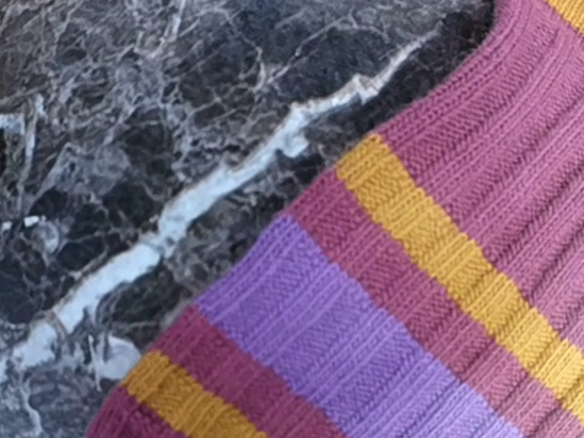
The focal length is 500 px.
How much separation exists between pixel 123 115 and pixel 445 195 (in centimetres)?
6.0

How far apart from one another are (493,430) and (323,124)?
6.9 centimetres

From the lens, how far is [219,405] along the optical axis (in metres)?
0.084

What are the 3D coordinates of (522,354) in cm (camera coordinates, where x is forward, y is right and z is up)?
(8.9, 4.6, -2.5)

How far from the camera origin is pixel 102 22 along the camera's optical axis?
8.6cm

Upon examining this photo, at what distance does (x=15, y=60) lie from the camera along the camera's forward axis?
0.277 ft

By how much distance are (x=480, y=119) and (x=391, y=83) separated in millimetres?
18

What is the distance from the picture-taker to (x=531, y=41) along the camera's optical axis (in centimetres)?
9.0

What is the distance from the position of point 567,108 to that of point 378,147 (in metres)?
0.043

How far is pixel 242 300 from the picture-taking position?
0.085 meters

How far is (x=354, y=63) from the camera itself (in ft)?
0.296

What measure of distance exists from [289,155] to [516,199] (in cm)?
4.4

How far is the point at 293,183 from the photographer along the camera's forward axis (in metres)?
0.090

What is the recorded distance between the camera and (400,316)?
8.7cm

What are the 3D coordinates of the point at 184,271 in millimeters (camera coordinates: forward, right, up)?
(89, -20, -10)

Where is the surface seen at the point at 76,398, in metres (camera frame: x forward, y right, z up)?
(0.088, -0.043, -0.035)

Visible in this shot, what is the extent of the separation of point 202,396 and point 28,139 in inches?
2.32

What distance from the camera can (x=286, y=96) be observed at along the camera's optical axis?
0.293ft
